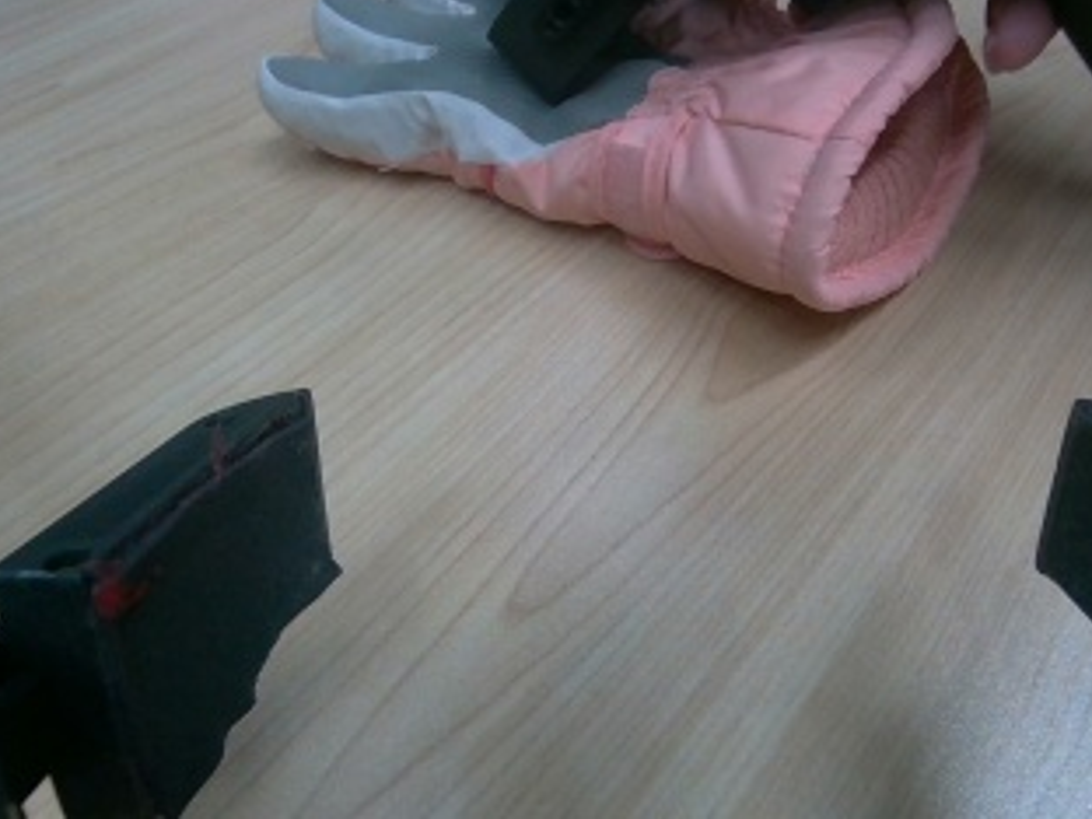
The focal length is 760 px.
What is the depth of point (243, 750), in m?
0.120
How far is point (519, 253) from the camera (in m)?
0.194
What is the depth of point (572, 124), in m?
0.184
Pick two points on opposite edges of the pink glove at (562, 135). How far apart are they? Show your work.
Actual size: about 18.5 cm
Endpoints: (283, 124), (979, 152)
Size in pixels = sqrt((979 - 283)^2 + (152 - 124)^2) = 697 px
